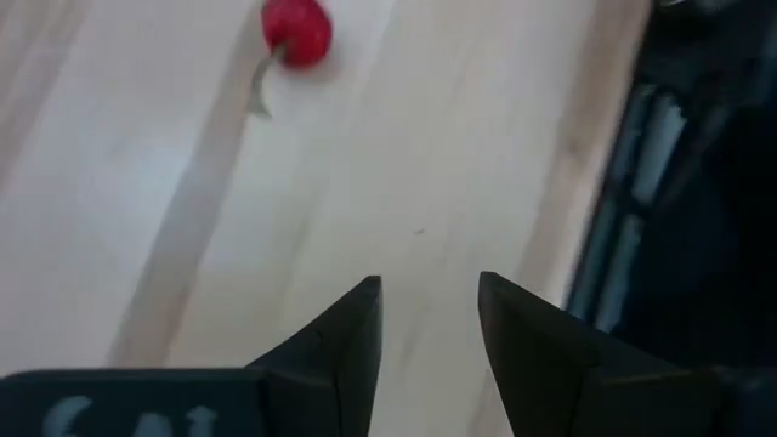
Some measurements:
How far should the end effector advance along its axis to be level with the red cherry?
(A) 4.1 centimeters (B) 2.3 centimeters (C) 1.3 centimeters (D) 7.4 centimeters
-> A
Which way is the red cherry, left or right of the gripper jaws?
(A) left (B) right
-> A
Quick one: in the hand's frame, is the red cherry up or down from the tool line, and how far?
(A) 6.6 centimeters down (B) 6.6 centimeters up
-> B
